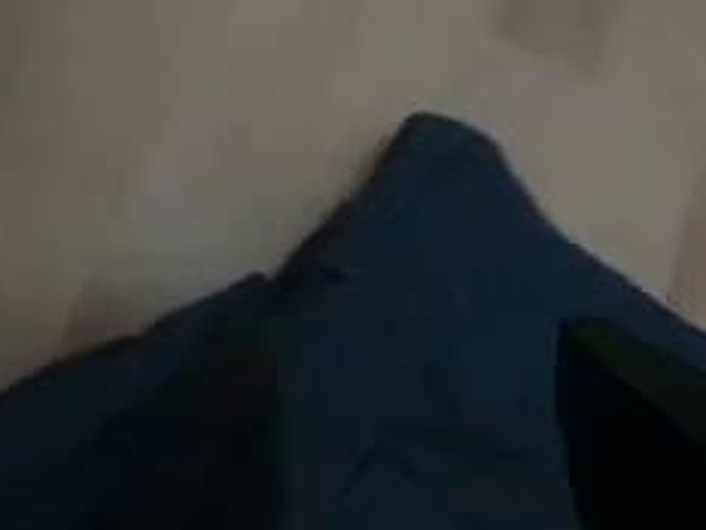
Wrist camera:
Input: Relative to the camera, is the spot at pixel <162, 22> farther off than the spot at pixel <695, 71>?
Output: No
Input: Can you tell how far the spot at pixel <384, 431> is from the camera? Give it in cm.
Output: Approximately 26.1 centimeters
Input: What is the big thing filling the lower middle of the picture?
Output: Dark blue cloth, probably a garment
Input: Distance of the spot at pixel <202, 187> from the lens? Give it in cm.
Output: Approximately 28.8 centimeters
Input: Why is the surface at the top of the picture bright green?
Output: It isn't bright green; it's a dim beige or greyish-tan colour.
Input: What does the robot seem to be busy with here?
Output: It seems to be handling a piece of cloth, perhaps to fold or straighten it.
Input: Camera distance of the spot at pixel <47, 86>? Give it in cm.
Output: Approximately 27.9 centimeters
